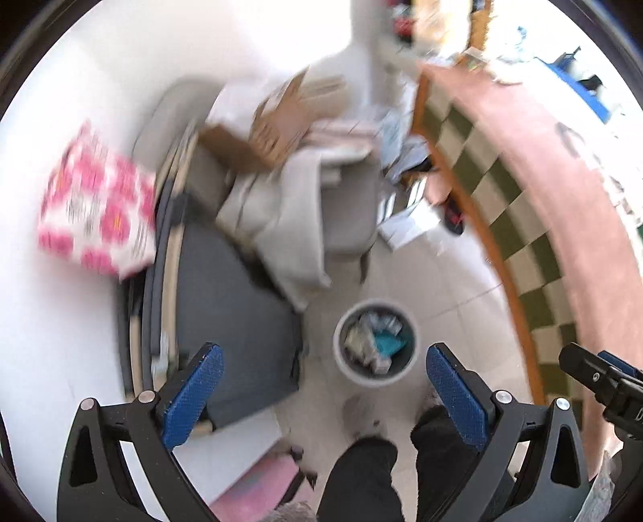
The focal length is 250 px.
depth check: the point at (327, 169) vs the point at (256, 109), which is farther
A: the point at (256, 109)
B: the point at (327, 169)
B
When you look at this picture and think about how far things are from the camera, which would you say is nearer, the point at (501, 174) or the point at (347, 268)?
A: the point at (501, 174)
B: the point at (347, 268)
A
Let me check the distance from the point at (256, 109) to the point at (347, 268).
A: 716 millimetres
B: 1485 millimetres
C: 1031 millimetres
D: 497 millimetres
A
